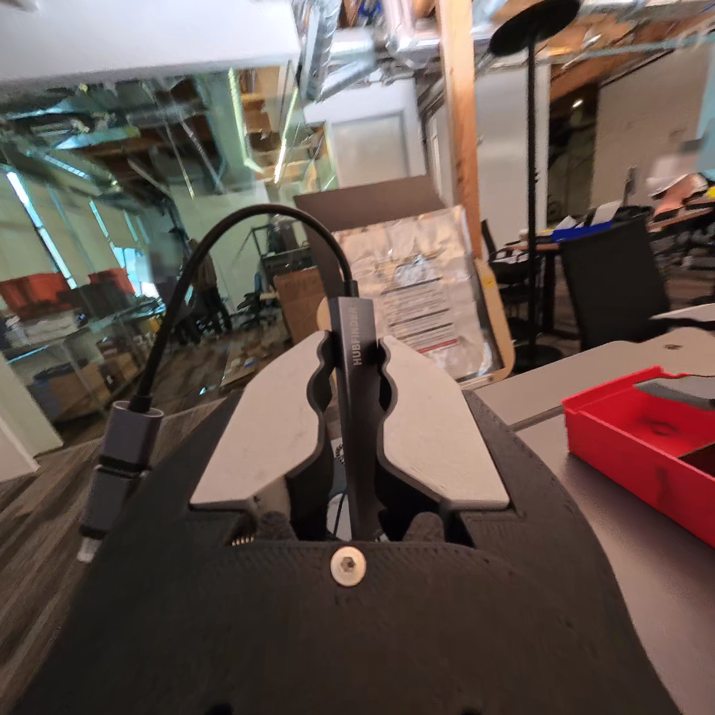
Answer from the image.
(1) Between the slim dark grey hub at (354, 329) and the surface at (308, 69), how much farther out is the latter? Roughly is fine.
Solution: 2.4 meters.
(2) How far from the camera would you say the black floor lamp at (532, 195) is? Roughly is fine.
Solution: 1.8 meters.
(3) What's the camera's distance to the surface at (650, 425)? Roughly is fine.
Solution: 0.5 meters.
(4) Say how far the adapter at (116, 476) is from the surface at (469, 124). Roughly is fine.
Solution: 3.4 meters.
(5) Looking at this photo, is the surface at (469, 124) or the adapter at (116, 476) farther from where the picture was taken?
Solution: The surface at (469, 124).
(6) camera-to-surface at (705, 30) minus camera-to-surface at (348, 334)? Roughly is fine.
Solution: 4.2 meters.
